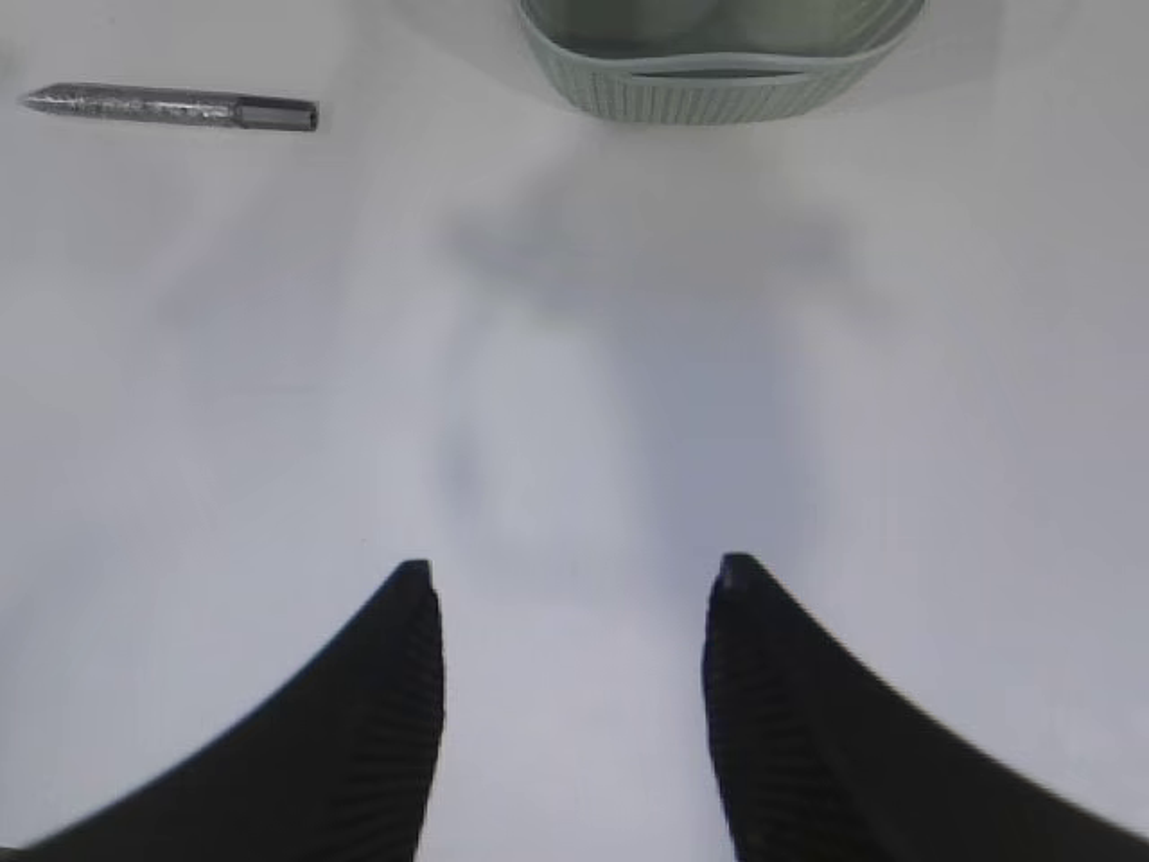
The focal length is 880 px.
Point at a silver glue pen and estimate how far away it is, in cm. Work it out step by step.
Position in the image: (69, 99)
Edges: (24, 96), (316, 117)
Apparent size = sqrt((316 - 24)^2 + (117 - 96)^2) = 293 px
Real size: about 13.4 cm
Depth = focal length * real size / apparent size = 880 * 13.4 / 293 = 40.2 cm
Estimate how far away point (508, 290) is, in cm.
39.0
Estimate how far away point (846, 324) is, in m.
0.385
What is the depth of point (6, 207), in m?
0.400
